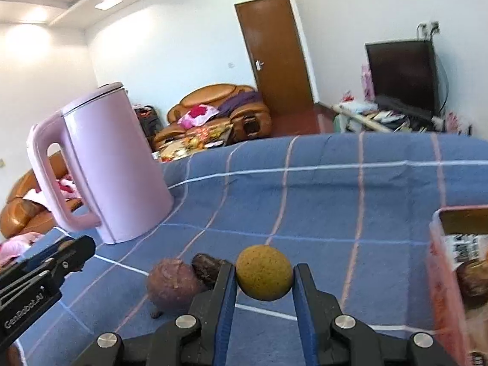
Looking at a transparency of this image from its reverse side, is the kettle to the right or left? Right.
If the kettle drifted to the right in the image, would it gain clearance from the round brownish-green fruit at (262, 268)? No.
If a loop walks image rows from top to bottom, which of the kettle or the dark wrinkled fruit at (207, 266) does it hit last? The dark wrinkled fruit.
